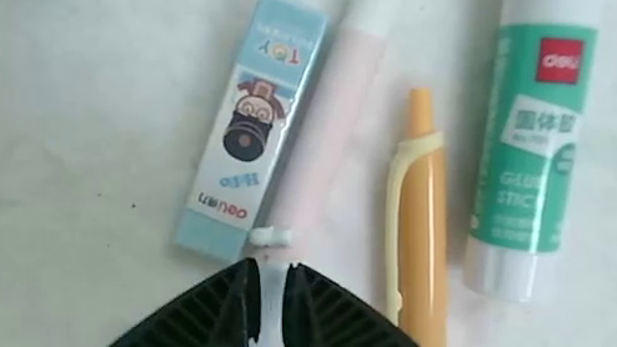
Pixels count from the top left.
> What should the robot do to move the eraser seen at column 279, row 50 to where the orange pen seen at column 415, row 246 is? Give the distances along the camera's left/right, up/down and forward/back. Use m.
right by 0.032 / down by 0.044 / forward by 0.014
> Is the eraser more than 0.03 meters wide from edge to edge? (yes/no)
No
